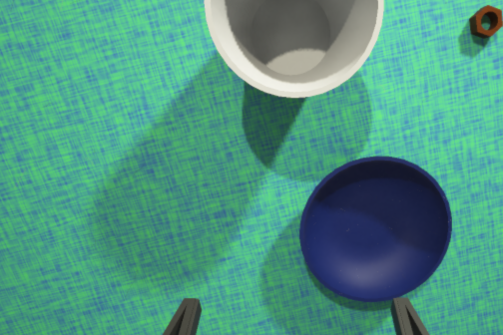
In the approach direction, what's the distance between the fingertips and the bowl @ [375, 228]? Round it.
6 inches
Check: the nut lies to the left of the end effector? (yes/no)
no
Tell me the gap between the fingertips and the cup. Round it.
8 inches
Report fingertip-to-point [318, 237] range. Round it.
7 inches
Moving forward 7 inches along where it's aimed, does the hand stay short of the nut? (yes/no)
yes
